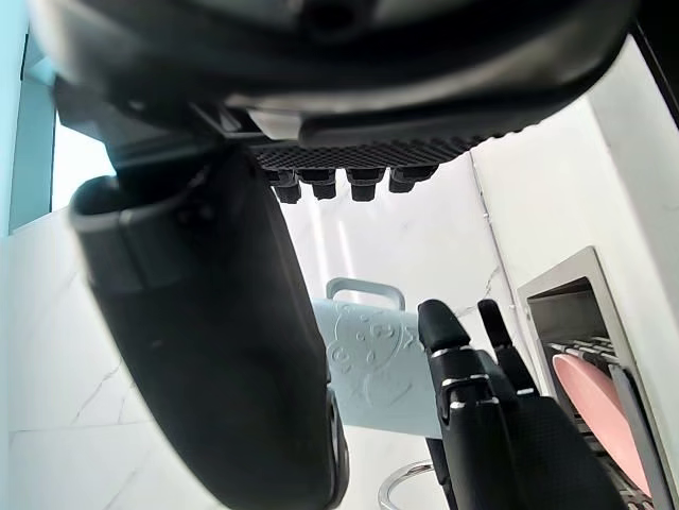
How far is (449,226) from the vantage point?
0.740 meters

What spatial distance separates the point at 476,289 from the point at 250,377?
700 mm

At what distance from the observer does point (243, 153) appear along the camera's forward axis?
6.3 cm

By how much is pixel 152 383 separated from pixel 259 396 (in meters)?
0.019

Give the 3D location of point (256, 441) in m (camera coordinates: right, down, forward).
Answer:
(-0.018, 0.037, 0.065)

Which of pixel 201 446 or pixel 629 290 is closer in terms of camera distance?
pixel 201 446

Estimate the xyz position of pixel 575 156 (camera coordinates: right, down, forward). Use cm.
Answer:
(17.2, -7.5, 23.8)

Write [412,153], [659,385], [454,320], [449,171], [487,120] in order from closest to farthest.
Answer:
[487,120] < [412,153] < [454,320] < [659,385] < [449,171]

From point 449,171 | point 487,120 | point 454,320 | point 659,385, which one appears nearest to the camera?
point 487,120

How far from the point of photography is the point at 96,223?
47 millimetres

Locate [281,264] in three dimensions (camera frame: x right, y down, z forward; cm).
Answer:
(-1.3, 0.1, 6.7)

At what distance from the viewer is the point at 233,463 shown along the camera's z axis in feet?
0.212

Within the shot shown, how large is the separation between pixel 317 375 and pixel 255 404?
16 millimetres

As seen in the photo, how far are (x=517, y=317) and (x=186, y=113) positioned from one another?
2.372 feet

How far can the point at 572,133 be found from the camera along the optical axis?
9.23 inches

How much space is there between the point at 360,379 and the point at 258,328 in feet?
0.403

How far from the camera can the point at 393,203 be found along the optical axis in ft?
2.640

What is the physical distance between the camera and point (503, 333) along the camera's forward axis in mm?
238

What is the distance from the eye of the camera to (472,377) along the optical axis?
0.140 m

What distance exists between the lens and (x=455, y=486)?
0.135 metres

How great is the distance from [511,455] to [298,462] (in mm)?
106

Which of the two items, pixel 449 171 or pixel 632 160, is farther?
pixel 449 171

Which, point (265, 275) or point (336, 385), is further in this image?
point (336, 385)
